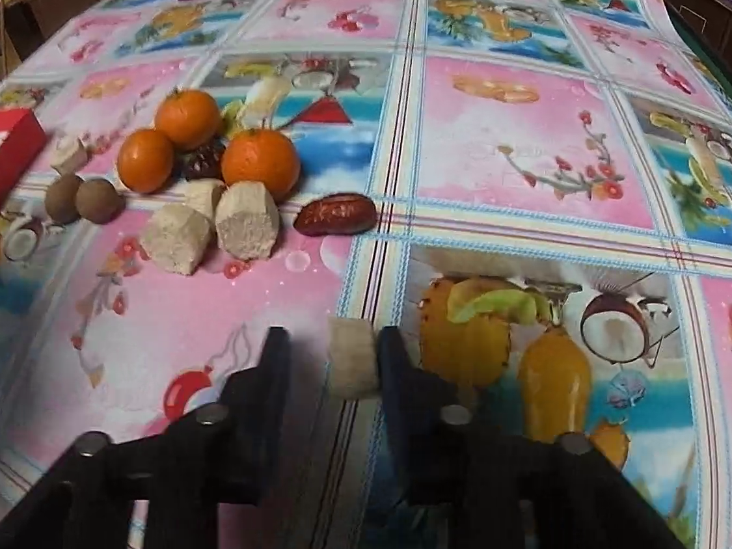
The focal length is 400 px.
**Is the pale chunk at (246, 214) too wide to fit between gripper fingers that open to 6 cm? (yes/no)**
no

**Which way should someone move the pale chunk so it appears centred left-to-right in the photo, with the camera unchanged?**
right

